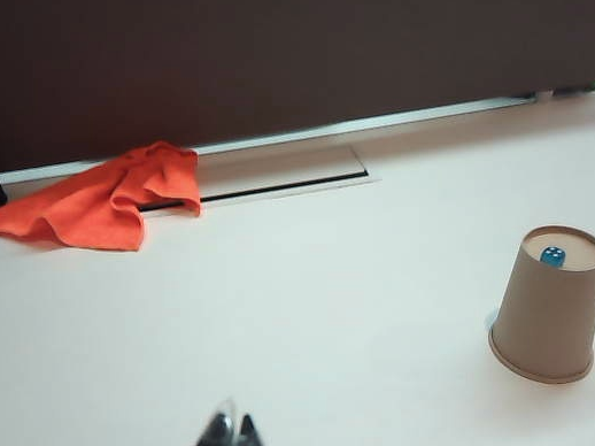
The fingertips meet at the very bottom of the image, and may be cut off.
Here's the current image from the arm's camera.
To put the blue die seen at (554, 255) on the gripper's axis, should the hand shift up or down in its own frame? down
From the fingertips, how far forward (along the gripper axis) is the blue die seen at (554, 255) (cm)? 22.3 centimeters
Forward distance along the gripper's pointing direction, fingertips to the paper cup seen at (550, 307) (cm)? 21.7 centimeters
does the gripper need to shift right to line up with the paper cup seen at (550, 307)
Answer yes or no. yes
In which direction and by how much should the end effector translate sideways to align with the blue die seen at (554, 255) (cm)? 18.2 centimeters right
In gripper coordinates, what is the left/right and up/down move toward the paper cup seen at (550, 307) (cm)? 18.6 centimeters right, then 13.7 centimeters down
